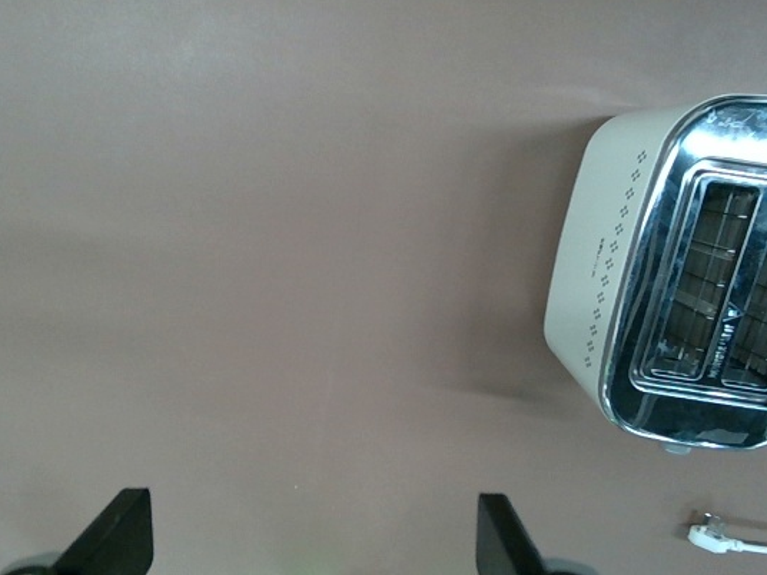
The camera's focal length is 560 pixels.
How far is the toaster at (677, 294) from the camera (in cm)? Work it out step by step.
Physical size ≈ 24.8 cm
Endpoints: (677, 109), (677, 449)
Size in pixels = 449 - 109 = 340 px
Depth = focal length * physical size / size in pixels = 560 * 24.8 / 340 = 40.8 cm
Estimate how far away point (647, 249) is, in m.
0.377
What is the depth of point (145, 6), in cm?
51.8
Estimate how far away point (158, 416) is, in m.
0.632
